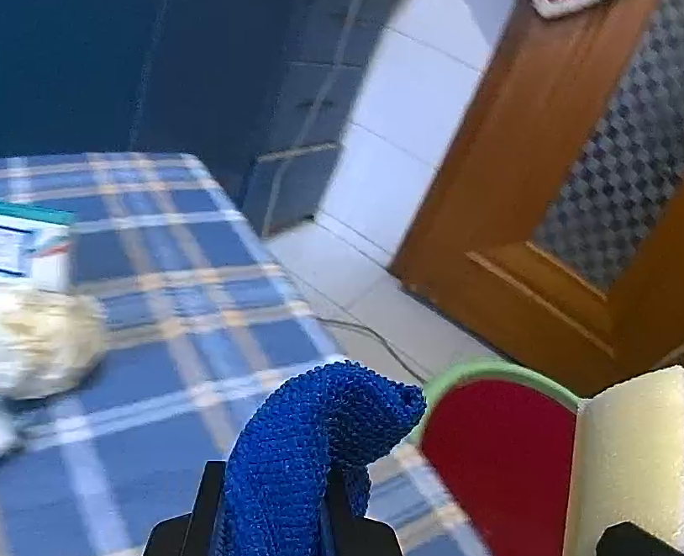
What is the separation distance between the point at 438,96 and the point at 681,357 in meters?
0.932

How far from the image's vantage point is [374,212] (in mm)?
1508

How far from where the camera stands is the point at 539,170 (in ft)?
3.861

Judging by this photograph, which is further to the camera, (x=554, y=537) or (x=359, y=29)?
(x=359, y=29)

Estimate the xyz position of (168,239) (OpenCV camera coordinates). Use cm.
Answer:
(-11.4, -2.7, 33.1)

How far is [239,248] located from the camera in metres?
0.351

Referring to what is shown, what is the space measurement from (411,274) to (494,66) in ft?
2.005

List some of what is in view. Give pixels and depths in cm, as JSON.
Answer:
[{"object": "wooden door", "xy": [668, 105], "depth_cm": 98.7}, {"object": "blue knitted cloth", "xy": [290, 517], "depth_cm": 9.1}, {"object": "sponge", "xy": [630, 458], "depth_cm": 15.5}, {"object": "bin", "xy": [508, 450], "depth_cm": 42.6}, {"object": "checked table", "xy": [155, 442], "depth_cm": 20.9}]

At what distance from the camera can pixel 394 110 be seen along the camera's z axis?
136.7cm

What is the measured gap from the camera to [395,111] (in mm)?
1367

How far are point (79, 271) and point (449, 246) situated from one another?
3.826 ft

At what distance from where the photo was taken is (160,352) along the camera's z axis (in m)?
0.251

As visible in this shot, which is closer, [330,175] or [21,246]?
[21,246]

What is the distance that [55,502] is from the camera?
0.167 m

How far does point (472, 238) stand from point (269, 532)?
128.7cm

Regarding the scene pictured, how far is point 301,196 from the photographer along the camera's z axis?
144.2 cm

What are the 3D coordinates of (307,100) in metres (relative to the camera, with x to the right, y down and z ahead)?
(-0.074, -0.420, 1.176)

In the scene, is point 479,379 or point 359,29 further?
point 359,29
